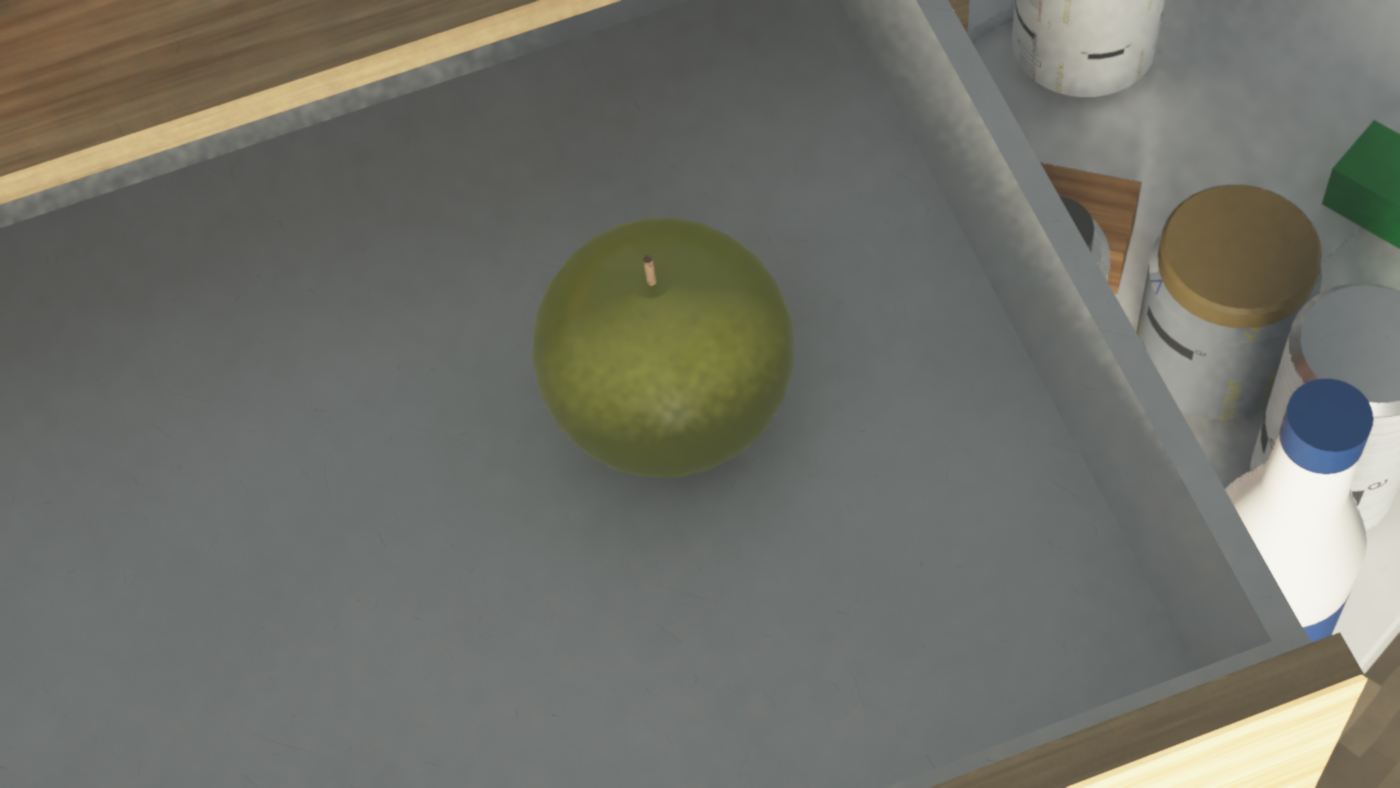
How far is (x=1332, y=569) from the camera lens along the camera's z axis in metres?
0.809

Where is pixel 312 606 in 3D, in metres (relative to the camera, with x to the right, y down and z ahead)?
(-0.105, 0.057, 0.575)

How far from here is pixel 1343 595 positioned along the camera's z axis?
0.829m

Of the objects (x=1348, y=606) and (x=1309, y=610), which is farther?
(x=1348, y=606)

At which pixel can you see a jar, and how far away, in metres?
[1227,296], 0.938 metres

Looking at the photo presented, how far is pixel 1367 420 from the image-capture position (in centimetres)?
75.1

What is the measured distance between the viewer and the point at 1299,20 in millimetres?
1133

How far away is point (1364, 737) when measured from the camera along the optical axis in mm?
1894

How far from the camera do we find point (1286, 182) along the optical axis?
1.081m

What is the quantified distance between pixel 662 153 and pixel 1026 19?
49.5 centimetres

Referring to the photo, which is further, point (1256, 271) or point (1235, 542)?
point (1256, 271)

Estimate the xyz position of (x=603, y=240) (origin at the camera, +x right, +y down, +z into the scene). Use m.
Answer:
(-0.025, -0.040, 0.558)

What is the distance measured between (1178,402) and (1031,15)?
21.7cm

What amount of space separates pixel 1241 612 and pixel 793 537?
0.129 metres

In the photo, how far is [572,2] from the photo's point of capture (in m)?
0.566

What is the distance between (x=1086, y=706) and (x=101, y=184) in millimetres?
332

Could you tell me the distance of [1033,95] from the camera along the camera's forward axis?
3.679 ft

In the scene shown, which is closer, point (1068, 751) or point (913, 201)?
point (1068, 751)
